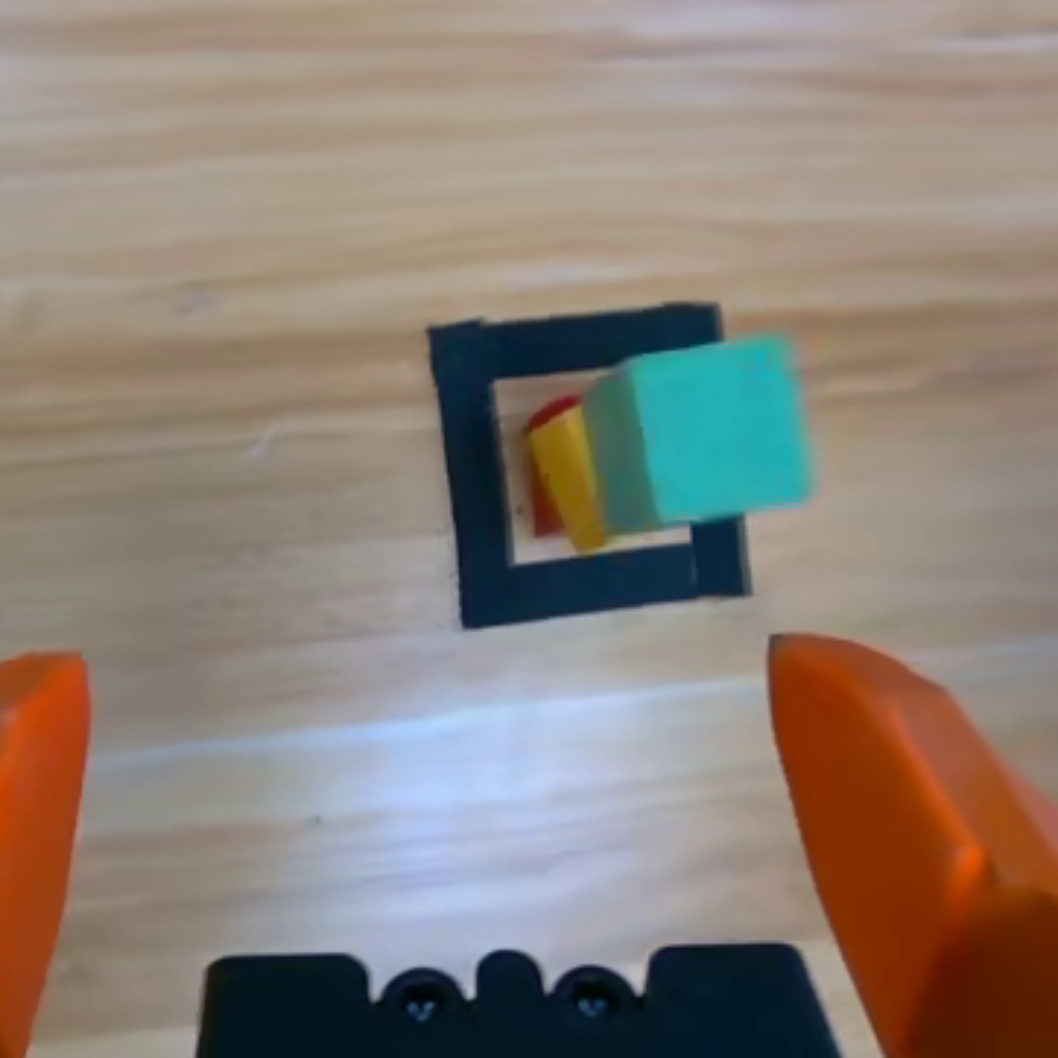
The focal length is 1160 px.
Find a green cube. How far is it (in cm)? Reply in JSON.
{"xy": [697, 431], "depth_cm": 27.1}
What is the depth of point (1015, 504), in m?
0.405
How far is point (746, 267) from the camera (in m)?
0.399
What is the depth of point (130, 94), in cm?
38.3
